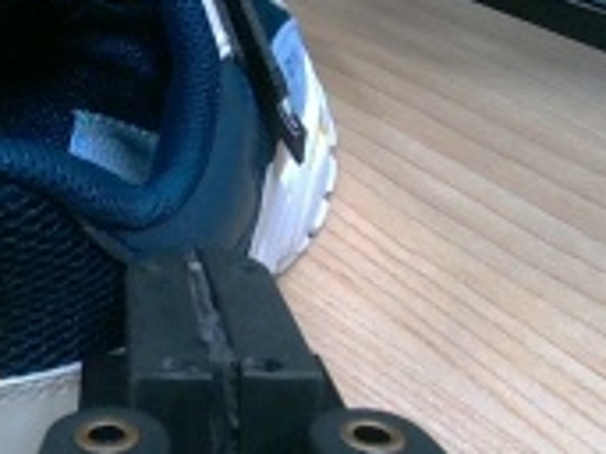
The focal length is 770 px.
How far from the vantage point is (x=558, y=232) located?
214 mm

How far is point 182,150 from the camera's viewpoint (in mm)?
111

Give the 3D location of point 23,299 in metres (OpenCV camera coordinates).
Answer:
(-0.033, 0.009, 0.088)

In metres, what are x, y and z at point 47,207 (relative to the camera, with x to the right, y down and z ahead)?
(-0.031, -0.002, 0.090)

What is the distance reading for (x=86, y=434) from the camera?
68mm

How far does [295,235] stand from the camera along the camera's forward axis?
195 millimetres

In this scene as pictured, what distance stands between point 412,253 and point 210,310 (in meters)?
0.124

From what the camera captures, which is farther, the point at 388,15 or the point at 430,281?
the point at 388,15

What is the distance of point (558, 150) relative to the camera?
0.236m

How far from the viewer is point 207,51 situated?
132 millimetres

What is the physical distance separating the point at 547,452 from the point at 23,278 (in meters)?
0.120

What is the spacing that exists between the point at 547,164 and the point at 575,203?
0.64 inches

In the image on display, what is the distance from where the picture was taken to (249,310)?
9.0 centimetres

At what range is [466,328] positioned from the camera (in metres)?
0.191

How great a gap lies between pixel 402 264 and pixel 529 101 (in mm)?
78

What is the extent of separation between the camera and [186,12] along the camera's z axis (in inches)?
5.21

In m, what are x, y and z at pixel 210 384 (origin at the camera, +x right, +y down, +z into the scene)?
(-0.009, 0.016, 0.077)

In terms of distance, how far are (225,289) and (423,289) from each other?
0.369 feet
